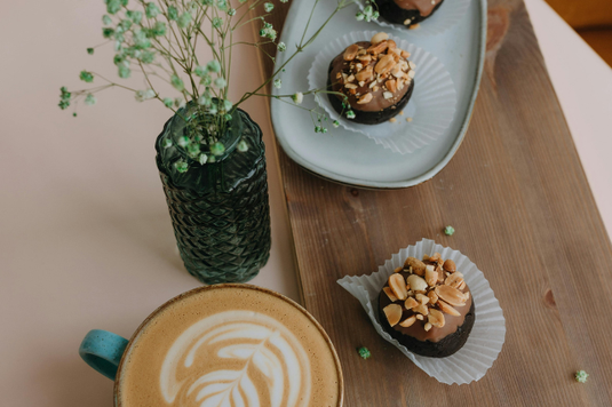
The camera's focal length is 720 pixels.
Measured across, the chocolate glaze at (419,325) comes to 48 mm.
From the viewpoint of this photo, the white paper cupcake liner at (482,325) is 445 mm away.
The chocolate cupcake at (428,306) measures 61 mm across.
A gripper closing on the white paper cupcake liner at (482,325) needs an opening of about 89 mm.
